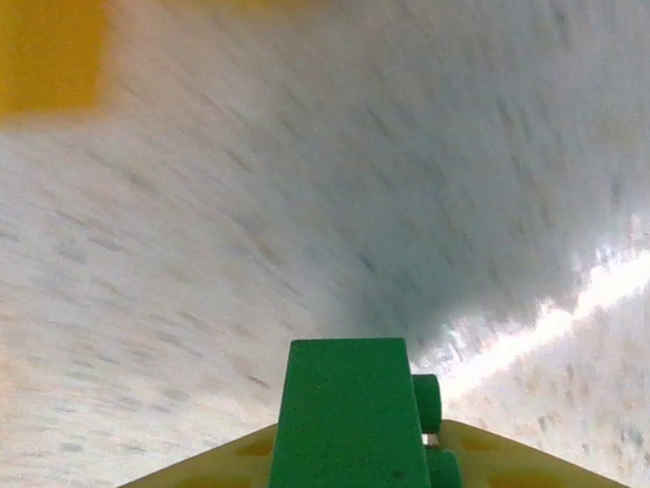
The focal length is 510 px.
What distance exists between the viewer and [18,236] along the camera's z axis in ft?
0.46

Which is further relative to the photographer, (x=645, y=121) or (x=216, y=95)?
(x=216, y=95)

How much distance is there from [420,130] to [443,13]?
0.02 metres

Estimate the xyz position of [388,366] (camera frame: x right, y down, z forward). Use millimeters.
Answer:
(10, 20, 81)

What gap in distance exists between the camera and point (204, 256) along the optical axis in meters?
0.13

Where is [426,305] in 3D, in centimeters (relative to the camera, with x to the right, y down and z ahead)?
(2.4, 1.4, 11.5)

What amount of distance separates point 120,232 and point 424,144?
0.258 ft

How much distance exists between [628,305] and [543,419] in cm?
3.5

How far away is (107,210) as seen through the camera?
0.13 m

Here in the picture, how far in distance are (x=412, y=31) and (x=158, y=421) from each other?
0.13 m

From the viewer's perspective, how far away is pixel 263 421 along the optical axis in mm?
140

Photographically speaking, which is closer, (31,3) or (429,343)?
(31,3)

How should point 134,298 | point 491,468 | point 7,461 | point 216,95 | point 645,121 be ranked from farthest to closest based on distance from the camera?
point 7,461 > point 134,298 > point 216,95 > point 645,121 > point 491,468

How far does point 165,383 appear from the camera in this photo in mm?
144

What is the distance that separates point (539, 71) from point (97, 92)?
95mm

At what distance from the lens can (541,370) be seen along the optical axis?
113mm

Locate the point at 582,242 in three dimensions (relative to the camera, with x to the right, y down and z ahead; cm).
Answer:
(5.4, 0.0, 10.1)

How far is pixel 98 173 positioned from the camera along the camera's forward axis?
12.6 cm

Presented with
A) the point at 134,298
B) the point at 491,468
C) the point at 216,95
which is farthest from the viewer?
the point at 134,298

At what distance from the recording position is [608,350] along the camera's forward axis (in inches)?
4.23

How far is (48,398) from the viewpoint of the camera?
158 mm

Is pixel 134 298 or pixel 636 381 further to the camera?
pixel 134 298

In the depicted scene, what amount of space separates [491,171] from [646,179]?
0.03 metres
